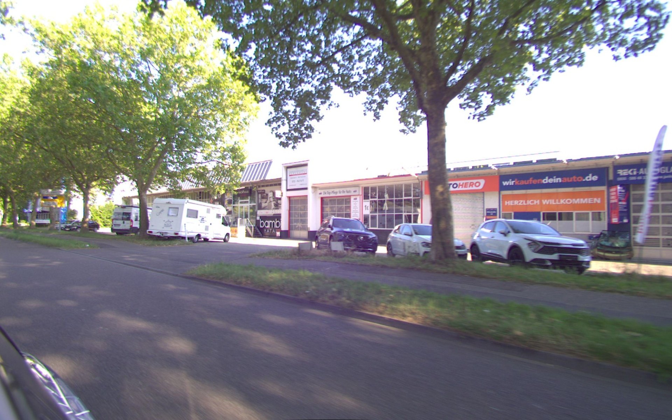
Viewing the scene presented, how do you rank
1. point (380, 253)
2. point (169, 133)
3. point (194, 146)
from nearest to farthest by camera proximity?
point (380, 253), point (169, 133), point (194, 146)

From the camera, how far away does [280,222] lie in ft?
118

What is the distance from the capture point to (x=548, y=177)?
20389mm

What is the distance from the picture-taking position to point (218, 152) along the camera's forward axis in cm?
2426

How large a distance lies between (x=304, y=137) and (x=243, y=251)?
5.70 meters

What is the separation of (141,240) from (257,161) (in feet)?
74.8

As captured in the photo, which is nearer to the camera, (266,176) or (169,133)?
(169,133)

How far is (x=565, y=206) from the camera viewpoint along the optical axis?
65.7 feet

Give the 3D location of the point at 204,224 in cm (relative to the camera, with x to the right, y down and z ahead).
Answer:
(-866, 102, 2402)

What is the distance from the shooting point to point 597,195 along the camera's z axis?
1907 cm

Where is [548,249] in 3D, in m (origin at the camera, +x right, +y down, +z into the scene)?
(5.76, 1.04, 9.22)

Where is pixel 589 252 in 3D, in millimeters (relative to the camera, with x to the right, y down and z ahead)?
(6831, 1127, 9223)

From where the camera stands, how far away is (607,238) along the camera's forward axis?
18.1 m

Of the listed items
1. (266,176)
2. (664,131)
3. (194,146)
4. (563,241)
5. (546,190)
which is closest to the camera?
(664,131)

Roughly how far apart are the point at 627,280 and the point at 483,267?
2548 millimetres

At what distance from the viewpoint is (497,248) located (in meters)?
11.1

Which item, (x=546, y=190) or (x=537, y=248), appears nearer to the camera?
(x=537, y=248)

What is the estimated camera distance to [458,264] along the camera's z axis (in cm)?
850

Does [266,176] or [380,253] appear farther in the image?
[266,176]

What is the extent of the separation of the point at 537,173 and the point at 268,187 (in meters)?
25.5

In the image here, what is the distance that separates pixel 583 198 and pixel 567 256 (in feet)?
42.3

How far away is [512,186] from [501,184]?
636mm

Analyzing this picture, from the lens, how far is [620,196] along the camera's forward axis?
17.6 metres
